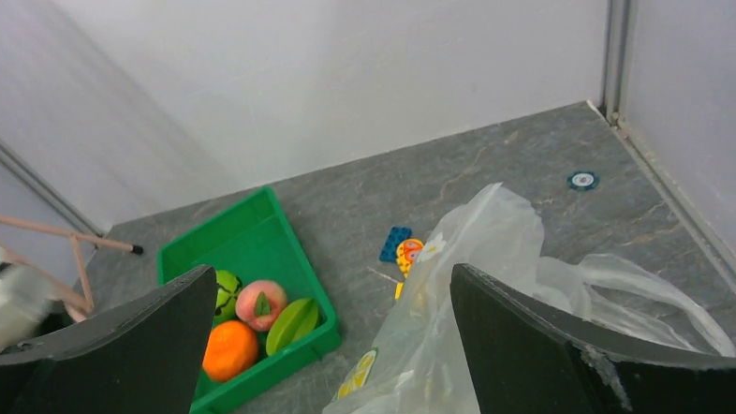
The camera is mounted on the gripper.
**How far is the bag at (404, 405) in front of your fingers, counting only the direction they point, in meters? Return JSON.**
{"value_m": 0.011}

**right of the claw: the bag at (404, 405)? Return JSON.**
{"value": true}

